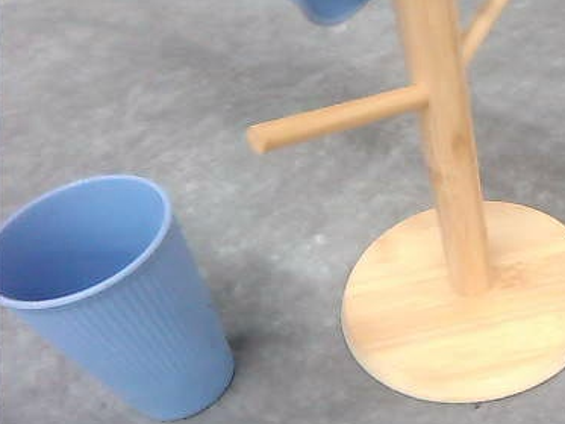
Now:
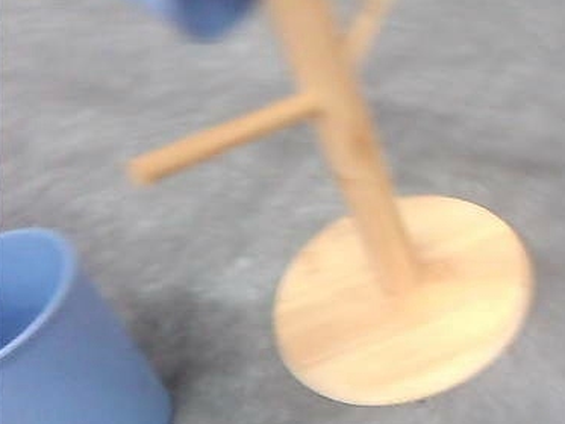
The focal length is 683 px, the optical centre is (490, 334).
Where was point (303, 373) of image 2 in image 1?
[364, 357]
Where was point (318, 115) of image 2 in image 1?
[426, 109]
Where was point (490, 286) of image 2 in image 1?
[558, 302]
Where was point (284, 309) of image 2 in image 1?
[354, 291]
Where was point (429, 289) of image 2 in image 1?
[498, 295]
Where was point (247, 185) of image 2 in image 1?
[332, 165]
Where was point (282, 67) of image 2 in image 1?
[380, 55]
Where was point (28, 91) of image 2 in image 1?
[131, 41]
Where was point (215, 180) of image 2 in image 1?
[301, 156]
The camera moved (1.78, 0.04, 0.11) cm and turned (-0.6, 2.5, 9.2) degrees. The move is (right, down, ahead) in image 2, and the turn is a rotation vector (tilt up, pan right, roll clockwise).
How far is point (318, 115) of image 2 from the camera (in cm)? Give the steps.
Same point in image 1: (426, 109)
Lens distortion: small
Corrected for the turn = (426, 109) rotated by (0.6, -2.5, -9.2) degrees = (359, 115)
Disparity in x = 359 - 318 = 41 px
Pixels from centre = 359 - 490 = -131 px
Depth = (focal length * move right - pixels from centre * move ahead) / disparity = (683 * 1.78 - (-131) * 0.11) / 41 = (1215.74 - (-14.41)) / 41 = 1230.15 / 41 = 30.0 cm
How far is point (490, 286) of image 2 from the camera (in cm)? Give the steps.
Same point in image 1: (558, 302)
Lens distortion: small
Corrected for the turn = (558, 302) rotated by (0.6, -2.5, -9.2) degrees = (522, 287)
Disparity in x = 522 - 490 = 32 px
Pixels from centre = 522 - 490 = 32 px
Depth = (focal length * move right - pixels from centre * move ahead) / disparity = (683 * 1.78 - 32 * 0.11) / 32 = (1215.74 - 3.52) / 32 = 1212.22 / 32 = 37.9 cm
